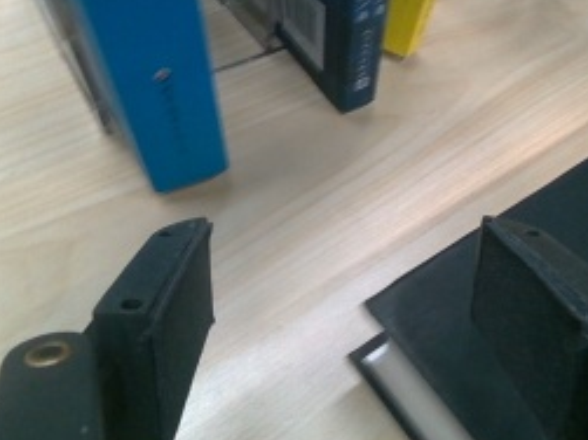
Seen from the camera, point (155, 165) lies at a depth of 6.6 inches.
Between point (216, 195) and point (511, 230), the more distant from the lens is point (216, 195).
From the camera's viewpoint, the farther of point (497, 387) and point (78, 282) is point (78, 282).
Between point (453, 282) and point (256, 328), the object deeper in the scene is point (256, 328).
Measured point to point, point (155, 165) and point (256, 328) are 2.5 inches apart.
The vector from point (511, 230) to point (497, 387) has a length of 1.7 inches.
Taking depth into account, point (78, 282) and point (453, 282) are 4.6 inches apart.
